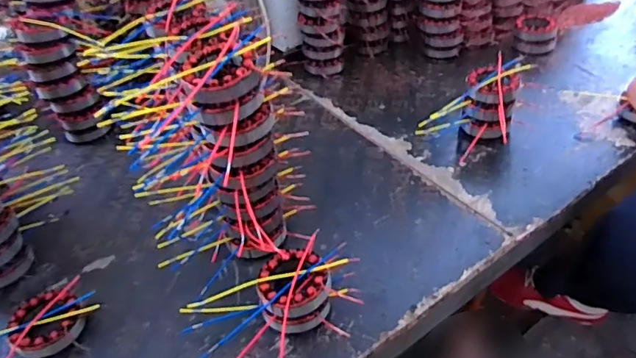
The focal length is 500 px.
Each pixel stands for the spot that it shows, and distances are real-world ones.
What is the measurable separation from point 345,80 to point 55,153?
23.53 inches

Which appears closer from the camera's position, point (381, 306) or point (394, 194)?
point (381, 306)

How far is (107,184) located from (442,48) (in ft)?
2.362

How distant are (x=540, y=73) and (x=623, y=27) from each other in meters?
0.267

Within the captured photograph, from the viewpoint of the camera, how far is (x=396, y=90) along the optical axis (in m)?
1.007

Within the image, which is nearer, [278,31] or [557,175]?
[557,175]

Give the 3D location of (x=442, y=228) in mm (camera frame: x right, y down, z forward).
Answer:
(183, 73, 720)

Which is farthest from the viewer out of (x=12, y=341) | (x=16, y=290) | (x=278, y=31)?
(x=278, y=31)

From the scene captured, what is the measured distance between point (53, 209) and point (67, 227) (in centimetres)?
4.2

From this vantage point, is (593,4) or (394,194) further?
(593,4)

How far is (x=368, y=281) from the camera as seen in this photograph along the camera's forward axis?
65.6 cm

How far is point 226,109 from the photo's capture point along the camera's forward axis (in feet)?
1.840

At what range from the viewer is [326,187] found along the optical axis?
0.812 meters

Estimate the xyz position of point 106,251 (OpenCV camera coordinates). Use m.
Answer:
(-0.322, 0.111, 0.771)

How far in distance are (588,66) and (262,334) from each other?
2.786ft

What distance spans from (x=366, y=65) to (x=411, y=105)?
8.12 inches

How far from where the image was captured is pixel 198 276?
27.68 inches

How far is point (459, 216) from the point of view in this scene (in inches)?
28.71

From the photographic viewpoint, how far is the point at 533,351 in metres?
1.124

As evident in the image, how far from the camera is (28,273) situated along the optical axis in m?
0.744

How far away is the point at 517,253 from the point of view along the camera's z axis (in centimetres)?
70.6

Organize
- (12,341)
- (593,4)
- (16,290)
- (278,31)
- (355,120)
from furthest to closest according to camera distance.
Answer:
(593,4)
(278,31)
(355,120)
(16,290)
(12,341)

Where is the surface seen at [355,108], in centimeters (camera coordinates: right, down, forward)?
(7.4, -13.7, 96.7)
